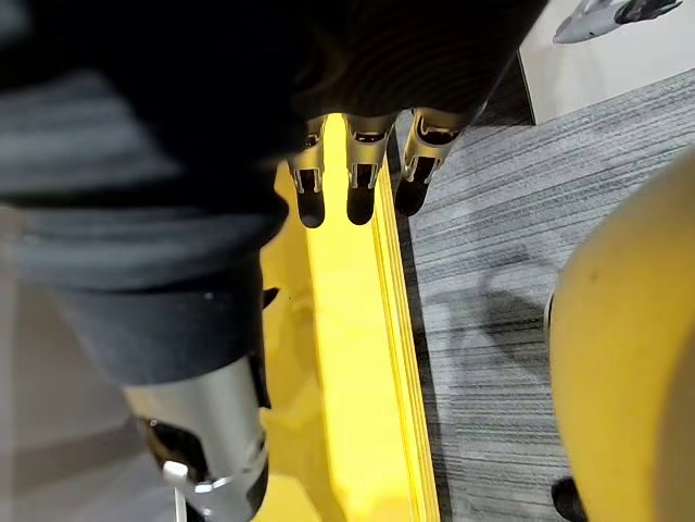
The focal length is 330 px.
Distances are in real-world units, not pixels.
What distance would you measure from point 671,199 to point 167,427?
0.164 metres

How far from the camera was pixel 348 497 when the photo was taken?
0.495 meters

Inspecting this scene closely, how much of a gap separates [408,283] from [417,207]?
20.71 inches

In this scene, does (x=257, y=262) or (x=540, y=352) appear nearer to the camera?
(x=257, y=262)

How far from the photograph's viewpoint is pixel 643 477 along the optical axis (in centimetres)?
10.7

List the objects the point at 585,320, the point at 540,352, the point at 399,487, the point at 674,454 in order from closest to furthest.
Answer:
the point at 674,454, the point at 585,320, the point at 399,487, the point at 540,352

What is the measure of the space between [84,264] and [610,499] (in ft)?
0.585

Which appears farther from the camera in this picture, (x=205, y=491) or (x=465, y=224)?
(x=465, y=224)

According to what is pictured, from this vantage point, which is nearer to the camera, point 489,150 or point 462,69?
point 462,69

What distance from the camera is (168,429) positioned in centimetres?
6.4

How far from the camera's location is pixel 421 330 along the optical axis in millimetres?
642

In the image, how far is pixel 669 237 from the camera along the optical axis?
0.341ft

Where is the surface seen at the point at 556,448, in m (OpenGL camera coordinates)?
(0.352, -0.279, -0.515)

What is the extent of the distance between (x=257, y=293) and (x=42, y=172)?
3.8cm

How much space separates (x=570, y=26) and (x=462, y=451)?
0.633 metres

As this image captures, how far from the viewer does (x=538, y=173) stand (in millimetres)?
527

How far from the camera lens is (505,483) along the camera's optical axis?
21.60 inches

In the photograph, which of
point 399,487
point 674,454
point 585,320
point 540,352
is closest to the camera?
point 674,454

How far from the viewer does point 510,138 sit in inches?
21.78

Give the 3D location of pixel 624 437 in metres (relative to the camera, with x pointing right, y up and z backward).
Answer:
(0.101, -0.057, -0.112)

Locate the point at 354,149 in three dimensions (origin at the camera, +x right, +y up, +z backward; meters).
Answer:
(0.008, 0.049, -0.131)

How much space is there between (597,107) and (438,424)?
582 mm

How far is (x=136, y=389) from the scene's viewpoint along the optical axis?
0.060 m
